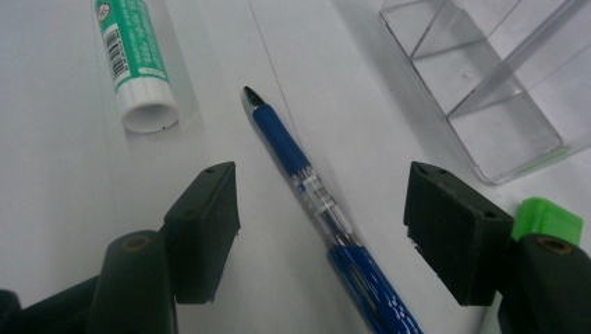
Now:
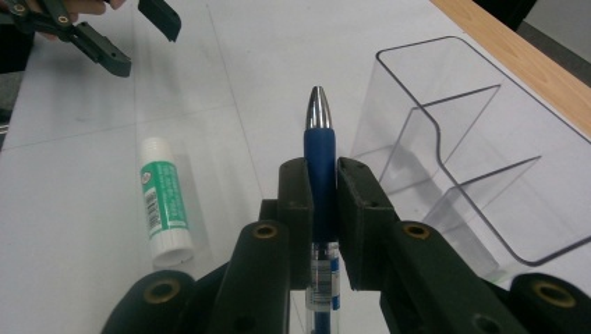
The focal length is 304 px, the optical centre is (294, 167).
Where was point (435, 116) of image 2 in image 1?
out of view
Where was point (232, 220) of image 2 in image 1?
[227, 81]
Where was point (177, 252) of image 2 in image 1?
[157, 111]
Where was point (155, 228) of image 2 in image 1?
[121, 77]
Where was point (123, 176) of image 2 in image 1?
[73, 19]
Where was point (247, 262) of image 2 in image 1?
on the gripper
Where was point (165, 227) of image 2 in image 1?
[135, 75]
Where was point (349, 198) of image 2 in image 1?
on the gripper
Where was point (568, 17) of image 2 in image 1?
out of view
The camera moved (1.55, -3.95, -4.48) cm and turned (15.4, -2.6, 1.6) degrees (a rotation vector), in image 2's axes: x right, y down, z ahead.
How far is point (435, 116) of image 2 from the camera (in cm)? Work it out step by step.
Same point in image 1: out of view, so can't triangulate
Depth by eye ≈ 18.1 cm
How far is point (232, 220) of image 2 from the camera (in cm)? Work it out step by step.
Same point in image 1: (227, 81)
Lens distortion: small
With the camera's turn undone = (227, 81) rotated by (-15.4, 2.6, -1.6) degrees = (242, 167)
Shift in y = 167 - 220 = -53 px
Pixels from centre = 167 - 167 = 0 px
Depth = (focal length × move down - pixels from centre × move ahead) / shift = (304 × (-3.95) - 0 × (-4.48)) / (-53) = (-1200.8 - 0) / (-53) = -1200.8 / (-53) = 22.7 cm
